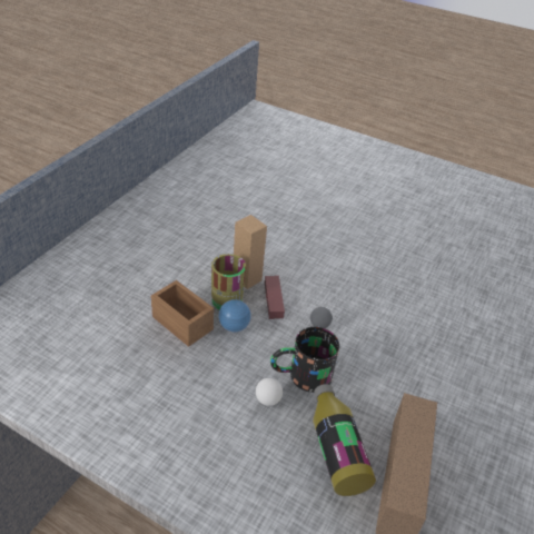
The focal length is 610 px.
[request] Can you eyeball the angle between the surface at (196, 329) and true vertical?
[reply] approximately 0°
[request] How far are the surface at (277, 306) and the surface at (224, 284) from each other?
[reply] approximately 111 mm
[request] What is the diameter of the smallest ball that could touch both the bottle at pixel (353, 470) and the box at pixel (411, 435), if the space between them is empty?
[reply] approximately 14 mm
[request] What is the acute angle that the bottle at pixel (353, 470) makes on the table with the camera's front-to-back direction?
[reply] approximately 16°
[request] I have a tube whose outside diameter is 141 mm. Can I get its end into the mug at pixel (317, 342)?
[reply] nope
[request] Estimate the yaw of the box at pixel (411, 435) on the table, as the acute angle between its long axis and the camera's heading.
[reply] approximately 12°
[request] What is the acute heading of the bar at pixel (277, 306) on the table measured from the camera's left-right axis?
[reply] approximately 85°
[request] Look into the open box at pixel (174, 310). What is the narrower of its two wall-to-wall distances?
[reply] approximately 44 mm
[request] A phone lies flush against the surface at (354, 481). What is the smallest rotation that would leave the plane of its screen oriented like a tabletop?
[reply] approximately 90°
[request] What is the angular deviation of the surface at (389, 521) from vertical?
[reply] approximately 0°
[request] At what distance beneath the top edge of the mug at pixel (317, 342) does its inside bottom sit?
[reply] approximately 77 mm
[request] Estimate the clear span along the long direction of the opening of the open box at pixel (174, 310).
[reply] approximately 82 mm
